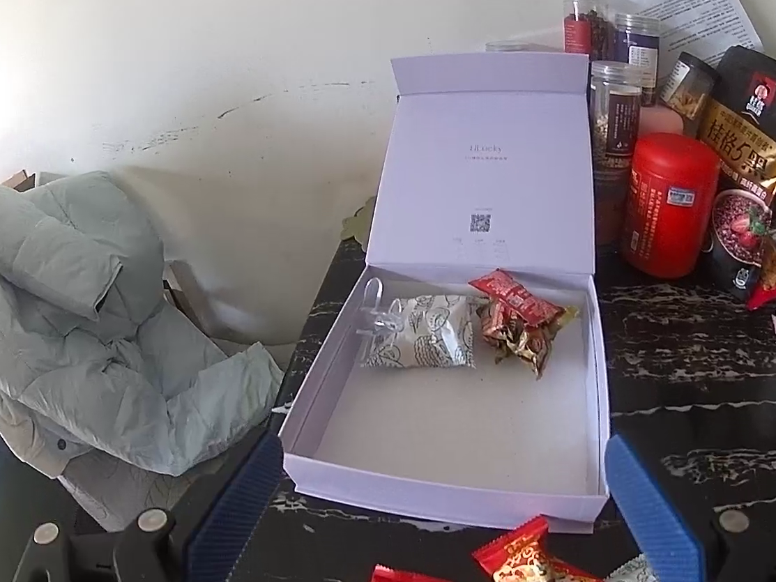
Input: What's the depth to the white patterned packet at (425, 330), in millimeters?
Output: About 365 mm
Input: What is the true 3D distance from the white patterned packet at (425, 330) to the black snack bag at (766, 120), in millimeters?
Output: About 431 mm
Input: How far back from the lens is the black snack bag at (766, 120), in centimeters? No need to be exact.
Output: About 34 cm
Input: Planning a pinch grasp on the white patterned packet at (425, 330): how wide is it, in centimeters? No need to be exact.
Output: About 9 cm
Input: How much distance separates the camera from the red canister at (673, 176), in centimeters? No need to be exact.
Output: About 38 cm
